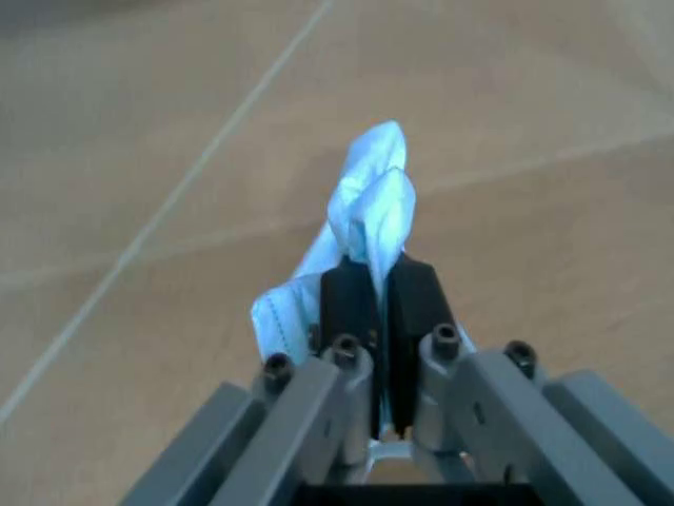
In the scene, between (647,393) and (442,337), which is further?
(647,393)

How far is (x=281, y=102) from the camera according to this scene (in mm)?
189

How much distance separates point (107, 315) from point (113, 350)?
1.4cm

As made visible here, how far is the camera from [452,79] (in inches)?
7.29

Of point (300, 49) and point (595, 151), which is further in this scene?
point (300, 49)

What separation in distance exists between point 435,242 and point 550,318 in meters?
0.052

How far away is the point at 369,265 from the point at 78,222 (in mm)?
154

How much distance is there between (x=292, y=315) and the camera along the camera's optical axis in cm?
12.1

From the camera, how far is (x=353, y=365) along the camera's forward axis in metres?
0.090

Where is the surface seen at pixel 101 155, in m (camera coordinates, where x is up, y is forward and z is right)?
(0.042, 0.187, -0.129)

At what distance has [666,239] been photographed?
146 mm

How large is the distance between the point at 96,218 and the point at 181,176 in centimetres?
4.6

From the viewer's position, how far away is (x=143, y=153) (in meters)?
0.185

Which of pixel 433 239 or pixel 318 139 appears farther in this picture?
pixel 318 139

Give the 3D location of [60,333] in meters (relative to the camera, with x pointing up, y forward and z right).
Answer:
(-0.027, 0.153, -0.125)

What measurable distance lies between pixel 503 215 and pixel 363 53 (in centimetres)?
10.5

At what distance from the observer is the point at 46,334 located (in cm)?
15.4

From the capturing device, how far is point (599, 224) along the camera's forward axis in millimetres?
150

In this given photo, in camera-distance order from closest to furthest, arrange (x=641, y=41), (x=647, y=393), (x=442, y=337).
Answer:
(x=442, y=337)
(x=647, y=393)
(x=641, y=41)

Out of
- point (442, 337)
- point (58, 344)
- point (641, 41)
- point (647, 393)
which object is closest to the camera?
point (442, 337)

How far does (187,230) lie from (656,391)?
0.204m

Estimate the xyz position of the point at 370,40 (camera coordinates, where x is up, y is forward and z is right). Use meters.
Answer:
(0.096, 0.200, 0.022)

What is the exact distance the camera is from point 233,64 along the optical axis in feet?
0.664
